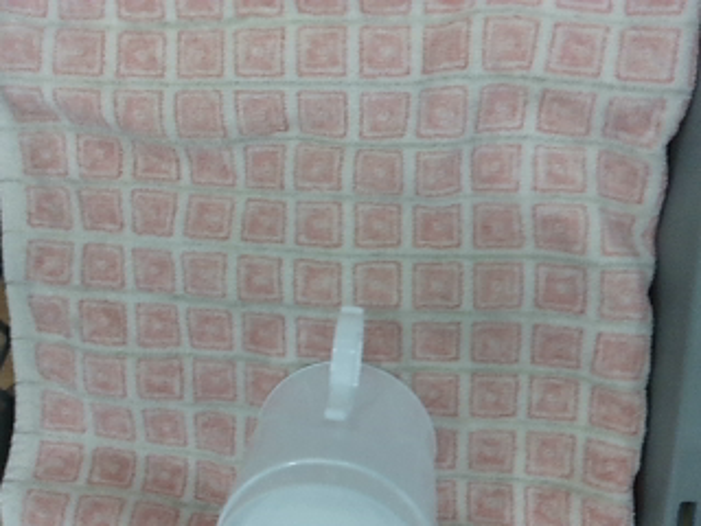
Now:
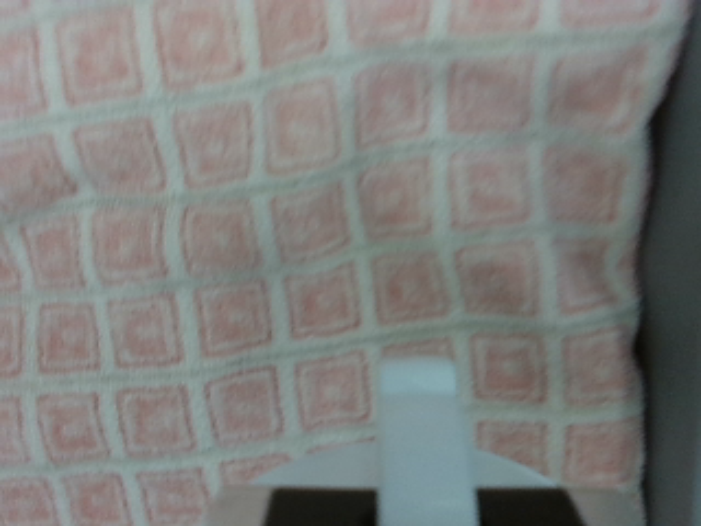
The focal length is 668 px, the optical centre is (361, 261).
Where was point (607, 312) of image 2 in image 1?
[633, 260]
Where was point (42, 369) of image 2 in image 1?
[243, 238]
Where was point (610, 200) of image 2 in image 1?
[643, 188]
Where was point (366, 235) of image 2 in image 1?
[476, 187]
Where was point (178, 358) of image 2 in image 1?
[338, 244]
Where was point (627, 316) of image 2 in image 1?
[645, 267]
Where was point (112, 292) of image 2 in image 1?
[302, 195]
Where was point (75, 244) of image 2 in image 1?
[283, 161]
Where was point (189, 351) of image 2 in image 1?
[343, 244]
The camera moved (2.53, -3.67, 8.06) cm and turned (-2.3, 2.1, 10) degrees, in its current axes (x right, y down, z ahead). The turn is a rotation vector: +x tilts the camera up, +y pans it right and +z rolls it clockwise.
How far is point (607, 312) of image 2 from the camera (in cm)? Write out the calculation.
Same point in image 1: (633, 260)
Lens distortion: small
With the camera's turn undone = (633, 260) rotated by (2.3, -2.1, -10) degrees = (599, 189)
Parallax in y = 189 − 312 = -123 px
Pixels from centre = 189 − 261 = -72 px
Depth = (focal length × move down − pixels from centre × move ahead) / parallax = (668 × (-3.67) − (-72) × 8.06) / (-123) = (-2451.56 − (-580.32)) / (-123) = -1871.24 / (-123) = 15.2 cm
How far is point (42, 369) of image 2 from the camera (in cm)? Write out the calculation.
Same point in image 1: (243, 238)
Lens distortion: small
With the camera's turn undone = (243, 238) rotated by (2.3, -2.1, -10) degrees = (213, 234)
Parallax in x = 213 − 42 = 171 px
Pixels from centre = 213 − 361 = -148 px
Depth = (focal length × move right − pixels from centre × move ahead) / parallax = (668 × 2.53 − (-148) × 8.06) / 171 = (1690.04 − (-1192.88)) / 171 = 2882.92 / 171 = 16.9 cm
